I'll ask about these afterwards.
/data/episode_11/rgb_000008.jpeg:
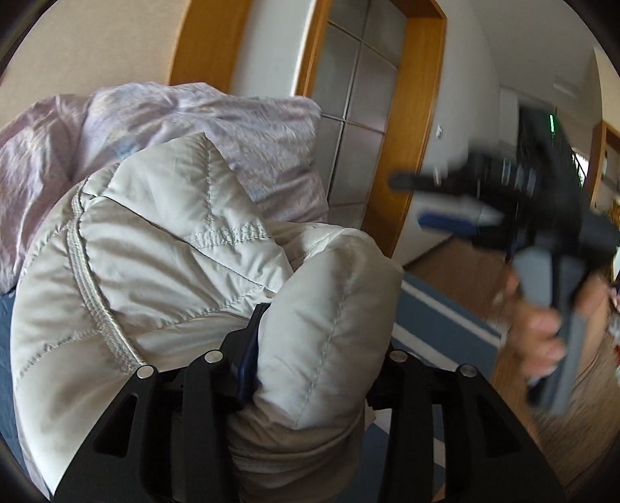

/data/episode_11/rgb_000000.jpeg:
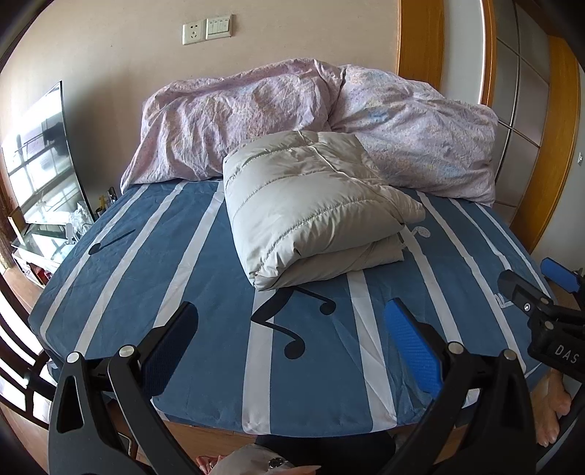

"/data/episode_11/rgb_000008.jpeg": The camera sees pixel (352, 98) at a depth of 106.8 centimetres.
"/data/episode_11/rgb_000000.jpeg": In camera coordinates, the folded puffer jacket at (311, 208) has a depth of 25.8 centimetres.
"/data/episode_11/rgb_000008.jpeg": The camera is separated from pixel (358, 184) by 145.2 centimetres.
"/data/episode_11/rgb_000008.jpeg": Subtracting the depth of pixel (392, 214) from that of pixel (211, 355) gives -139.2 centimetres.
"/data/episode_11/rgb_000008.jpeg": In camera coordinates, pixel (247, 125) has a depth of 42.9 centimetres.
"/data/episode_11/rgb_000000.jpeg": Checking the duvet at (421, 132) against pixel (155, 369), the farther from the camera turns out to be the duvet at (421, 132).
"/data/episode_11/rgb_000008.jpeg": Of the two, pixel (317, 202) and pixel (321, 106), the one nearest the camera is pixel (317, 202).
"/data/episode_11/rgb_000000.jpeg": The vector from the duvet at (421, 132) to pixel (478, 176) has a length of 25.7 centimetres.
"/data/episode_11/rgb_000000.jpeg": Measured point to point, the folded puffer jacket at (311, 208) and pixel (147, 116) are 62.5 centimetres apart.
